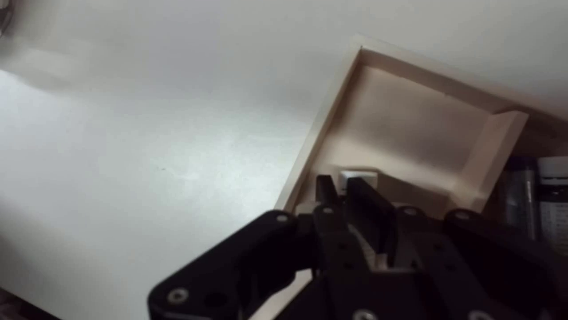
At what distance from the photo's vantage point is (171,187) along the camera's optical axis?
0.224m

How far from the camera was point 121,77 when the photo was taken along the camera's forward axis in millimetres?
229

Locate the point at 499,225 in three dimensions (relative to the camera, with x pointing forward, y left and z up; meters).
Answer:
(0.117, -0.077, -0.023)

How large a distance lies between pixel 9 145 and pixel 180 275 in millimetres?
243

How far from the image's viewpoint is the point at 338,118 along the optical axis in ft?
0.650

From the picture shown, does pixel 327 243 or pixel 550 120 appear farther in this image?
pixel 550 120

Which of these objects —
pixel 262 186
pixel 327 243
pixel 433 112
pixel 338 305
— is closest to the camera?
pixel 338 305

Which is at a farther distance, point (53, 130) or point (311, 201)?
point (53, 130)

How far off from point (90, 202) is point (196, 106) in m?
0.106

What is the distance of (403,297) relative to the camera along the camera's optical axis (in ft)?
0.283

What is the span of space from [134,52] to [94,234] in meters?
0.133

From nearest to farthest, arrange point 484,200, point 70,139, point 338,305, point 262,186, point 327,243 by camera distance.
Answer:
point 338,305 < point 327,243 < point 484,200 < point 262,186 < point 70,139

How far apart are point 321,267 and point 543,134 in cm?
16.1

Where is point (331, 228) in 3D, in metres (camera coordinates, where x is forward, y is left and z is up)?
(0.113, -0.016, -0.023)

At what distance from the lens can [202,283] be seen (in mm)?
88

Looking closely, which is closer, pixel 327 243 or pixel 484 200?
pixel 327 243

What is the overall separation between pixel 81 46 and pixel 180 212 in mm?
140

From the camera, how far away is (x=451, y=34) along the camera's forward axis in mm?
188

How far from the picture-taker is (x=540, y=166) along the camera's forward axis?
0.545ft

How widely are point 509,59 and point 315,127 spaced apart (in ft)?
0.376

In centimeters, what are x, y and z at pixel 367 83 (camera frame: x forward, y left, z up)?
(19.4, -4.8, 4.6)

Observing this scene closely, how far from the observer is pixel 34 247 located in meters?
0.245

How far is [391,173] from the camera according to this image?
19.3 cm
